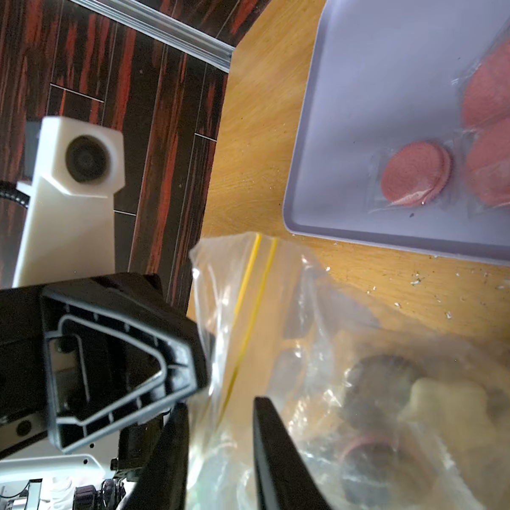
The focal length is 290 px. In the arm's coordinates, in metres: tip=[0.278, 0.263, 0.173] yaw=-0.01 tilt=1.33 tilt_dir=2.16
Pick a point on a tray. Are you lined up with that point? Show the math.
Tray: pixel (393, 48)
Spot straight below the gripper: (501, 415)
Gap right in the image ≈ 0.024 m (as if seen from straight overhead; perspective puts the point's pixel left of the landing spot)
Gap up in the image ≈ 0.266 m
Image right, in the arm's axes = (cos(yaw), sin(yaw)) = (cos(-0.01), sin(-0.01)) = (1.000, -0.010)
Image up, in the arm's axes = (-sin(yaw), cos(yaw)) = (0.010, 1.000)
Move = gap right · image right + gap up · image up = 0.024 · (1.000, -0.010) + 0.266 · (0.010, 1.000) = (0.027, 0.266) m
Goal = tip + move = (0.278, 0.263) + (0.027, 0.266) = (0.305, 0.529) m
Length of the move = √(0.027² + 0.266²) = 0.267 m
Lined up (within 0.02 m)? 0.267 ≥ 0.02, so no
